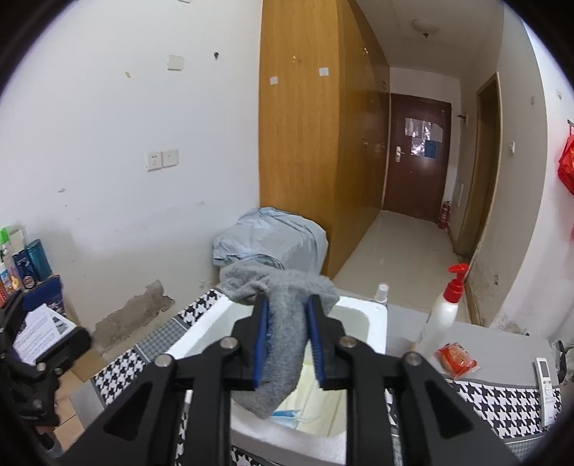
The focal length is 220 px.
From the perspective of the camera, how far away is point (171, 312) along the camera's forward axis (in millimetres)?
1152

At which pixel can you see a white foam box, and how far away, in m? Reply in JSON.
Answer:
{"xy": [373, 323], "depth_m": 0.199}

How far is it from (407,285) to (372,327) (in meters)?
1.803

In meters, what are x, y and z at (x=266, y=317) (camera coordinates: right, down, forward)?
(-0.010, 0.035, 0.101)

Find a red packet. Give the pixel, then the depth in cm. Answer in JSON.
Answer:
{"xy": [455, 360], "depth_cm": 26.0}

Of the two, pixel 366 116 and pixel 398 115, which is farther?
pixel 398 115

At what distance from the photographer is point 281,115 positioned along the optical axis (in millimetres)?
1276

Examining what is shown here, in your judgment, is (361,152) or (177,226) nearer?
(177,226)

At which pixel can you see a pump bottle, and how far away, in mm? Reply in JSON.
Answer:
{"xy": [443, 315], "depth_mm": 231}

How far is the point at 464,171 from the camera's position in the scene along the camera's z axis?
7.052 feet

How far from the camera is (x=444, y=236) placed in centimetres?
261.6

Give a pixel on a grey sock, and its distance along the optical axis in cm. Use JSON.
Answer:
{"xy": [283, 323], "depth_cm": 10.4}

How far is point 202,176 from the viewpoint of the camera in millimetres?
1139

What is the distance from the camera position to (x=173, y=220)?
1.053 meters

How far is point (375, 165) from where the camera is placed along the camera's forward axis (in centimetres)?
239.4

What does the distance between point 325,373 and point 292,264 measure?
1157mm

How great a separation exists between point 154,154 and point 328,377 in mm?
1118

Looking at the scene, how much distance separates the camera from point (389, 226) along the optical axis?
9.416ft

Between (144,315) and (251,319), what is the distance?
1237 millimetres

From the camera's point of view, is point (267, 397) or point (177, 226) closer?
point (267, 397)

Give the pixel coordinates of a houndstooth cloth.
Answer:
(502, 394)

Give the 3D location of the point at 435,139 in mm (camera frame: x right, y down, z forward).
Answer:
(2327, -1651, 2587)
